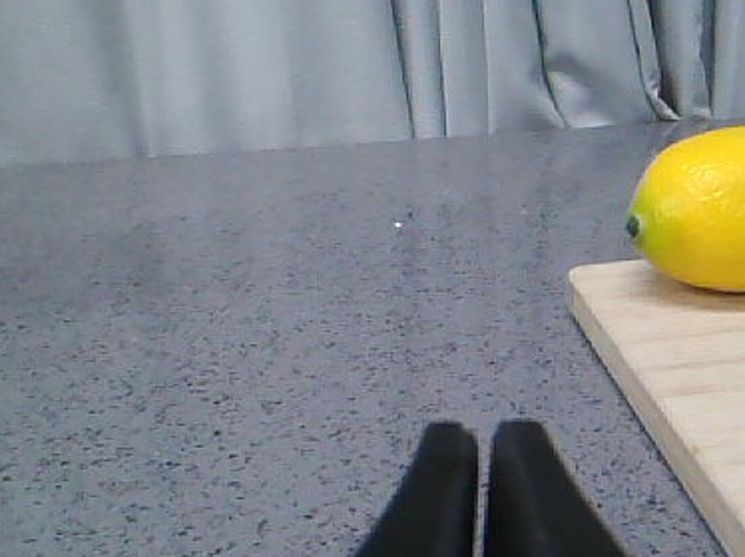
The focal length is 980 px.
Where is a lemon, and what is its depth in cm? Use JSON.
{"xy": [738, 203], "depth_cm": 35.8}
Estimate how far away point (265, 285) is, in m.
0.47
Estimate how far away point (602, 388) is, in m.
0.36
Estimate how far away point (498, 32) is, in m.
0.72
